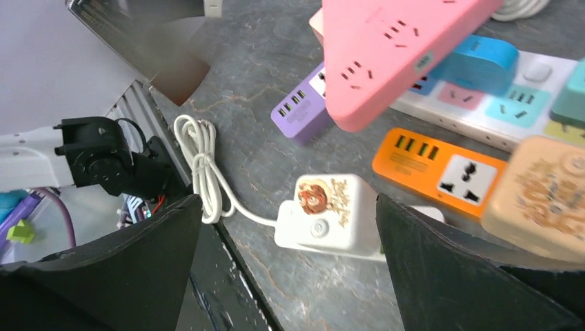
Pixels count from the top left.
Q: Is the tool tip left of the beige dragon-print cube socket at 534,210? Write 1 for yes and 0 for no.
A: 1
